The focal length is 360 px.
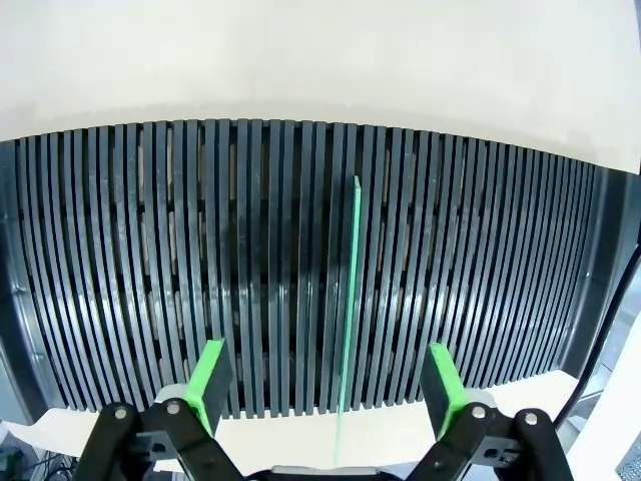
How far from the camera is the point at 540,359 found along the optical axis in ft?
0.843

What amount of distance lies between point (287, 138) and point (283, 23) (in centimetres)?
7.1

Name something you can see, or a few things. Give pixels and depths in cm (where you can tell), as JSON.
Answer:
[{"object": "ribbed rack", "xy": [151, 261], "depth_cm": 17.3}, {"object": "BCB", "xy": [348, 321]}]

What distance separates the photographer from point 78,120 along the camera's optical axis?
162 mm

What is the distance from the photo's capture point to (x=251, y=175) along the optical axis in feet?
0.564

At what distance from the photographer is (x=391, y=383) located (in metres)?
0.225

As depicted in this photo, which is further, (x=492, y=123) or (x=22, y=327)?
(x=492, y=123)

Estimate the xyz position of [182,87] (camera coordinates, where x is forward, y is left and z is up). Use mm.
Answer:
(170, 74, 88)

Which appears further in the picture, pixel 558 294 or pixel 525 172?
pixel 558 294

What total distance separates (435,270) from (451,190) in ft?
0.157

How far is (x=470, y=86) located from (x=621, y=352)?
0.437 meters

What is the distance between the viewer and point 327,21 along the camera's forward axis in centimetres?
17.3

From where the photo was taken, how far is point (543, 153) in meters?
0.202

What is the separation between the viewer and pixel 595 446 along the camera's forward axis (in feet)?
1.337

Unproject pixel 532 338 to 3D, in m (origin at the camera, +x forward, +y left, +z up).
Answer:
(0.242, -0.167, -0.069)

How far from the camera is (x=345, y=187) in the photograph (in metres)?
0.182

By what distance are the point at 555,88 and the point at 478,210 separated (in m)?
0.127

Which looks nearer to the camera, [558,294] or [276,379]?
[276,379]
